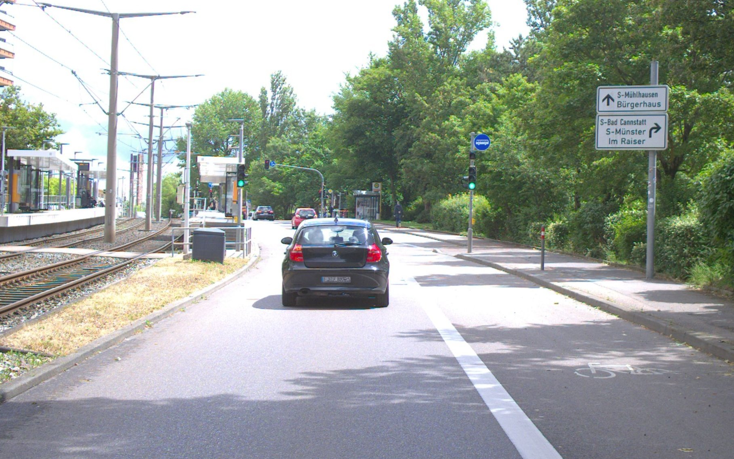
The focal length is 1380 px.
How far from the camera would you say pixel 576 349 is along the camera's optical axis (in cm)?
1574

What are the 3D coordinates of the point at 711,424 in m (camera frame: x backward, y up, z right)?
(-10.16, -1.42, 2.53)

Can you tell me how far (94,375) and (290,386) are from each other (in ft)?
6.37

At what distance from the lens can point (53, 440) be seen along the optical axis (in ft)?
30.3

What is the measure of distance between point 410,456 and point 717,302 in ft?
48.4

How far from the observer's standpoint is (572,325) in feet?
61.8

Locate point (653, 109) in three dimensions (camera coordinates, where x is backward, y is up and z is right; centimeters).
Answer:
(-2878, 249, 596)

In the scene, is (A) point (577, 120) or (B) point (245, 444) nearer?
(B) point (245, 444)

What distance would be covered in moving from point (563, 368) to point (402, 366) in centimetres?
161

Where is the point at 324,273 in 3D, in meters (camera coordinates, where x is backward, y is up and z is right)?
(-20.78, -0.65, -0.65)

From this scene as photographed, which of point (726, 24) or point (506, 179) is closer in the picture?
point (726, 24)

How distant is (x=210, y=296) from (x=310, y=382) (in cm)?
1129

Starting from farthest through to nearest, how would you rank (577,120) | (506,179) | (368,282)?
(506,179), (577,120), (368,282)

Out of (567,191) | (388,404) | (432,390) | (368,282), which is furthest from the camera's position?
(567,191)

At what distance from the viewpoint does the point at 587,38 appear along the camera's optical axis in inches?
1231

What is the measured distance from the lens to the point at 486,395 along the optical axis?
1156cm

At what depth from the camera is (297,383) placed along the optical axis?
12.4 metres

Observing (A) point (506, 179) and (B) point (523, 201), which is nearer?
(A) point (506, 179)

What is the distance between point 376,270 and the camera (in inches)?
819

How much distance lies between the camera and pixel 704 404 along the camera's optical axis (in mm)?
11261

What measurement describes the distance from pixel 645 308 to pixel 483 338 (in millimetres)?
4435

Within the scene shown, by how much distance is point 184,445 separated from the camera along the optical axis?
9031 mm

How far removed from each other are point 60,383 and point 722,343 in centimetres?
744
